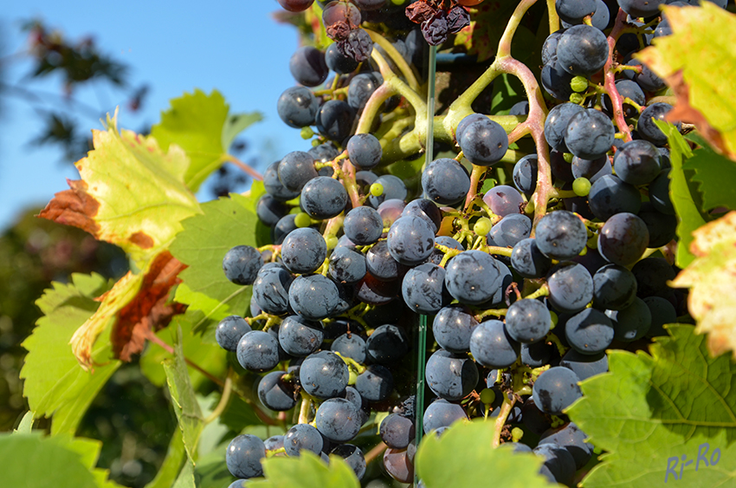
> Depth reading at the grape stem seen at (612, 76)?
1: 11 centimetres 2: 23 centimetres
2
